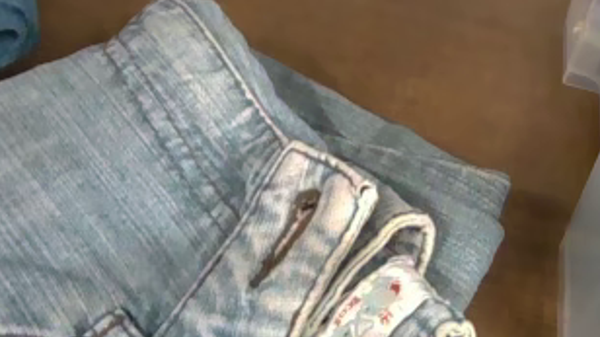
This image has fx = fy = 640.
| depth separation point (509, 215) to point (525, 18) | 0.090 m |
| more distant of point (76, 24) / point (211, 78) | point (76, 24) |
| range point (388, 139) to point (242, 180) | 0.061 m |
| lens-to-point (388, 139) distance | 0.238 m |
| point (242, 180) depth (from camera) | 0.209 m |
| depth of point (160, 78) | 0.224 m |
